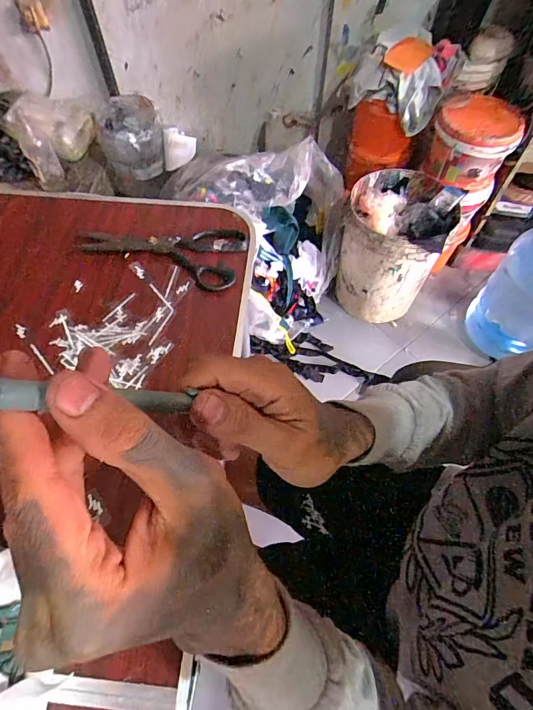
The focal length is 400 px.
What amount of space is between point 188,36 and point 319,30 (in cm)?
38.0

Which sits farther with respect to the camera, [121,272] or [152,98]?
[152,98]

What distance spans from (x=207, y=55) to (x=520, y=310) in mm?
1152

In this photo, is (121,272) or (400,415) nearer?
(400,415)

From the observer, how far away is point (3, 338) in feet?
1.651

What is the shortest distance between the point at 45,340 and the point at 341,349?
3.012ft

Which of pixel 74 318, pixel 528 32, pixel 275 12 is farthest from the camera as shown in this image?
pixel 275 12

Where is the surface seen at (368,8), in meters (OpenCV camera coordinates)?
(0.306, -1.034, 1.206)

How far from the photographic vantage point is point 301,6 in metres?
1.107

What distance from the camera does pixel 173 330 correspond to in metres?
0.514

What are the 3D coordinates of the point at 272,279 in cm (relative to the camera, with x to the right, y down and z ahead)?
(1.8, -21.8, 117.2)

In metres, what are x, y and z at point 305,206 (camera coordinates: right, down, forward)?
(0.112, -0.429, 1.170)

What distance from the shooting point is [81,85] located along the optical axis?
1.292 meters

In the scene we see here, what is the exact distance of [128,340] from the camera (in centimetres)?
50.6

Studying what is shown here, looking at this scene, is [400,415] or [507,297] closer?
[400,415]

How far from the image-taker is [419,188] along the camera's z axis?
1069mm

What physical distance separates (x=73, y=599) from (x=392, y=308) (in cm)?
121.7

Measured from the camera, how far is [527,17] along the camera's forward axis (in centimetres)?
93.1

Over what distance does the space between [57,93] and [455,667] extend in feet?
5.536

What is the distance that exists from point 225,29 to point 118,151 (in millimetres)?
482

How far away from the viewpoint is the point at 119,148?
130.8 cm

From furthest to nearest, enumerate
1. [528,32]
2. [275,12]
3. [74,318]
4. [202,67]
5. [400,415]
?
1. [202,67]
2. [275,12]
3. [528,32]
4. [74,318]
5. [400,415]

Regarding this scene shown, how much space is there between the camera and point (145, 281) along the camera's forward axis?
550 mm
